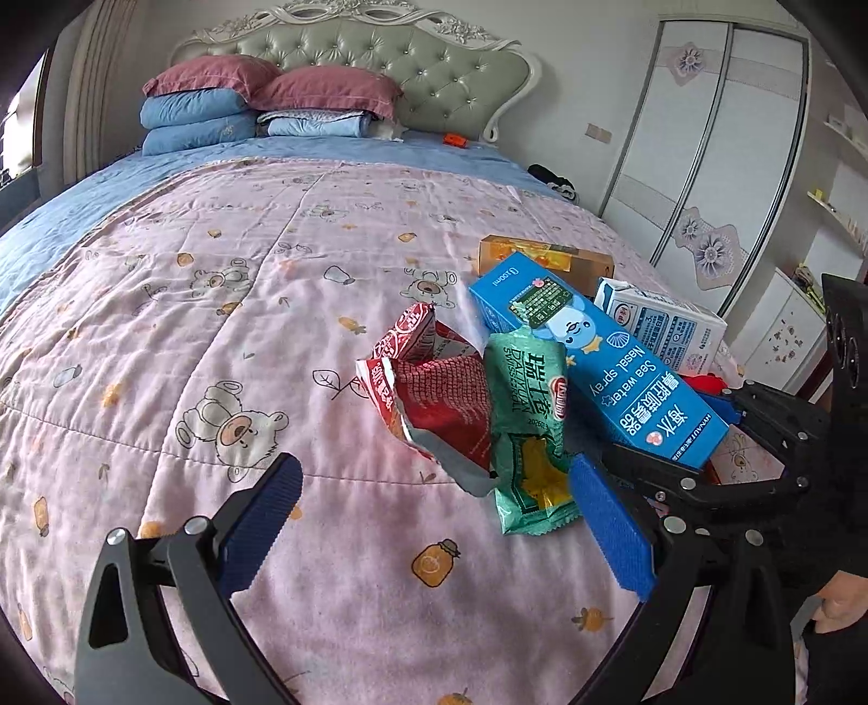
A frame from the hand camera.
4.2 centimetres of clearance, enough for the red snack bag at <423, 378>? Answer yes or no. no
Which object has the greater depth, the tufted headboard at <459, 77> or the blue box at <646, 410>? tufted headboard
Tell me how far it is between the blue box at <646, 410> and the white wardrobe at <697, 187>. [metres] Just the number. 1.877
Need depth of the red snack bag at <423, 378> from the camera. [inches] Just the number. 4.8
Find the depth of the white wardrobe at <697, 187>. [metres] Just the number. 1.154
